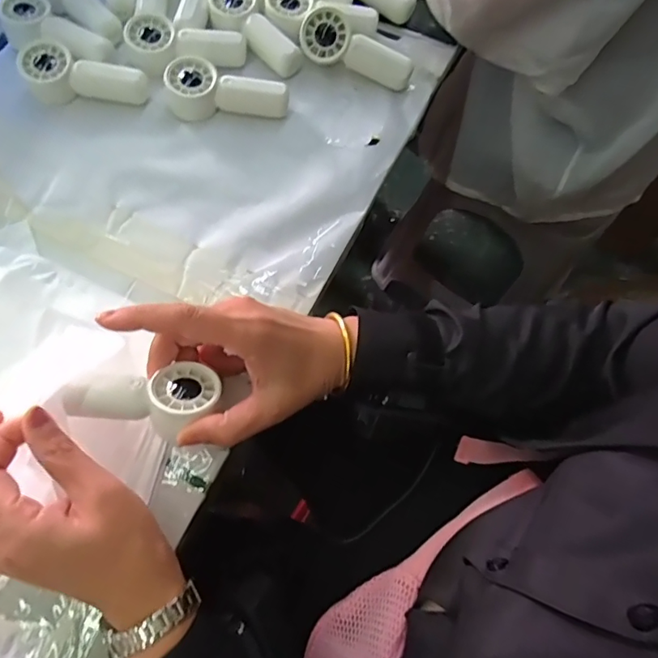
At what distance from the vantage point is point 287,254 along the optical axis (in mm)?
423

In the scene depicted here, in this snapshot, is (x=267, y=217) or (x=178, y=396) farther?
(x=267, y=217)

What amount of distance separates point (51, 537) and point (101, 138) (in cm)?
33.9

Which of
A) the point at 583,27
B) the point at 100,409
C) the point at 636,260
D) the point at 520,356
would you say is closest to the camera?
the point at 100,409

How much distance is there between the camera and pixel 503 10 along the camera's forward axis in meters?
0.471

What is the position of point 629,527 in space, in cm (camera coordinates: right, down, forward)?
(12.4, 8.2, 22.4)

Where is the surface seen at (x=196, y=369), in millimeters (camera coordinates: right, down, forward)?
(-92, 28, 339)

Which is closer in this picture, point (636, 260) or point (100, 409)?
point (100, 409)

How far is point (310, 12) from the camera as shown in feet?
1.524

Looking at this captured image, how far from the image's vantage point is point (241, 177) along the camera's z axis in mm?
443

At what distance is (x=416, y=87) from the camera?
1.634 feet

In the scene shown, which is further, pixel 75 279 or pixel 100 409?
pixel 75 279

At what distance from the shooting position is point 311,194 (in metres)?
0.449

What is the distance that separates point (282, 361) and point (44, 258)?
0.224 m

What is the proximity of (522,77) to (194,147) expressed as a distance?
0.357m

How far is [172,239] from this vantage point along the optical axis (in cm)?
41.3

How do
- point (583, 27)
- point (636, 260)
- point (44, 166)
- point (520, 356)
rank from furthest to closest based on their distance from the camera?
1. point (636, 260)
2. point (583, 27)
3. point (44, 166)
4. point (520, 356)

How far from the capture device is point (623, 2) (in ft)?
1.484

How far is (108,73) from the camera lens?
1.412 feet

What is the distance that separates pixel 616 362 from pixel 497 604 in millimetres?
195

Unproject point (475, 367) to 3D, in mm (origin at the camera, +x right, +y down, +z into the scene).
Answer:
(104, 27, 374)

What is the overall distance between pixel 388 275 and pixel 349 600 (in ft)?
2.860
